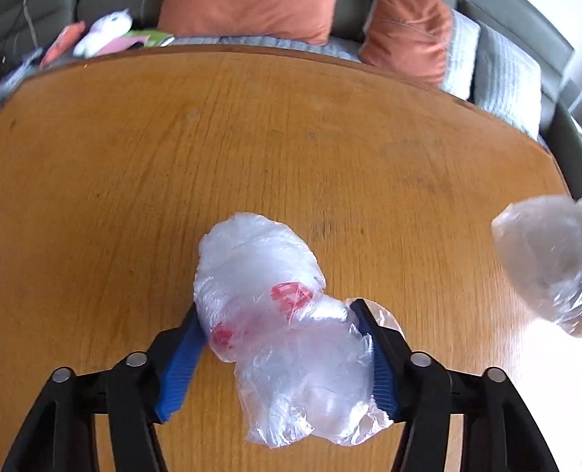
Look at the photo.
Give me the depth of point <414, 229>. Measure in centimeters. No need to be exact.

approximately 16 centimeters

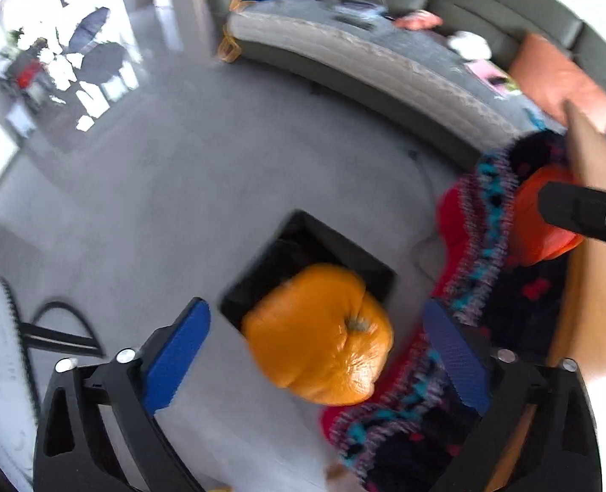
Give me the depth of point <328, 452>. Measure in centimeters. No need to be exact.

approximately 61 centimeters

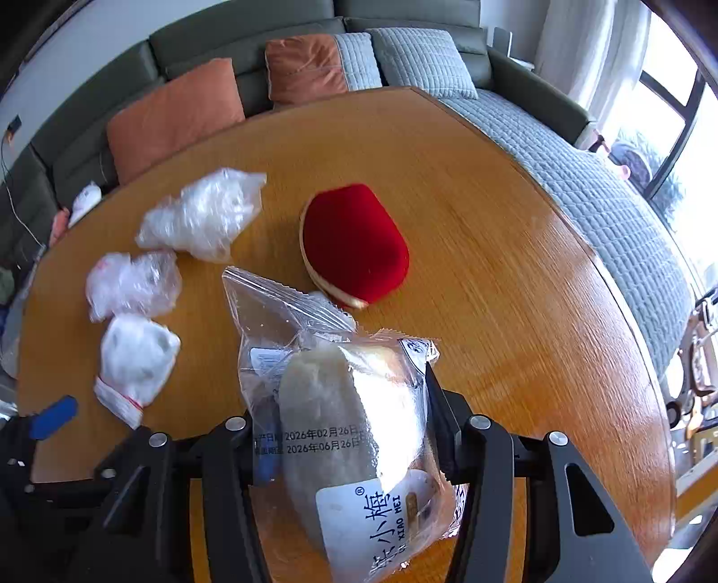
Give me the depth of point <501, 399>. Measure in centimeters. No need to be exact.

approximately 14 centimeters

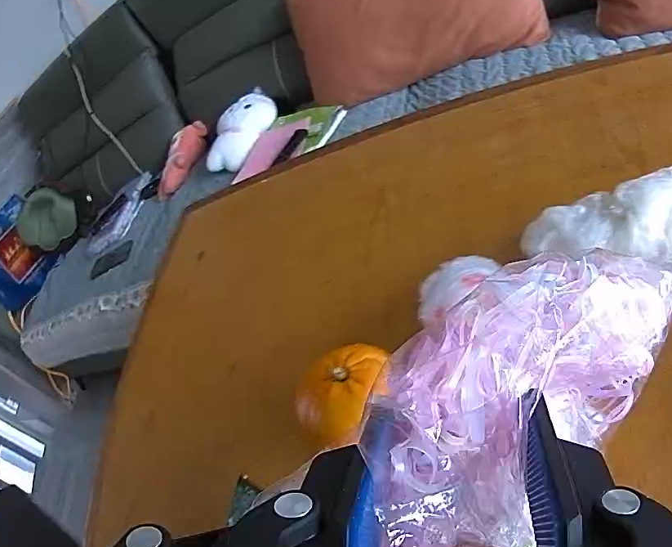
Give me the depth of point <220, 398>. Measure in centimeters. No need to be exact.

approximately 36 centimeters

